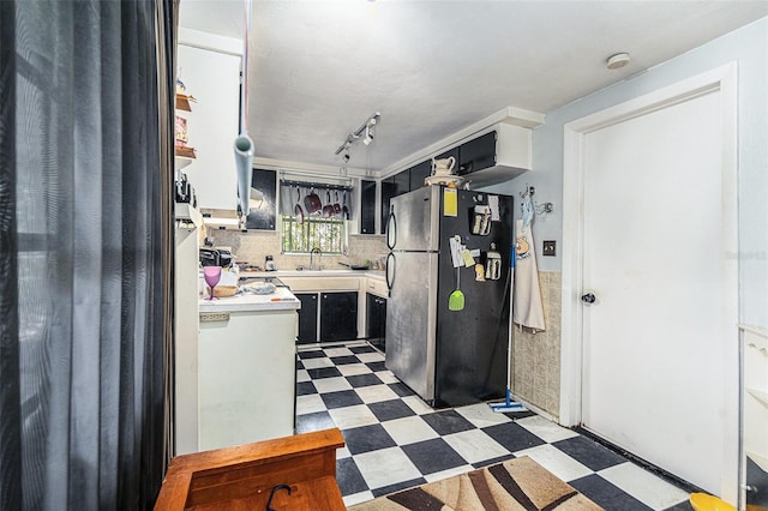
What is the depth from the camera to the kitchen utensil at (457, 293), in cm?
275.8
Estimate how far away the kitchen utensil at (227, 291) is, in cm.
211.5
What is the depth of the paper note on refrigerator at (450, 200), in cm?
272.9
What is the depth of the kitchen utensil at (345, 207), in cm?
490.2
